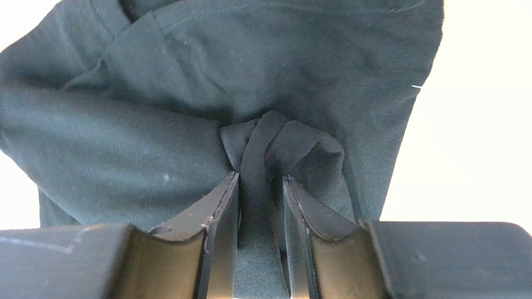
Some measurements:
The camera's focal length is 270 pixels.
Operator: For alignment with the cloth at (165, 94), would you move the gripper left or right?
Robot: Left!
Operator: how far ahead along the gripper direction is the cloth
Robot: About 0.051 m.
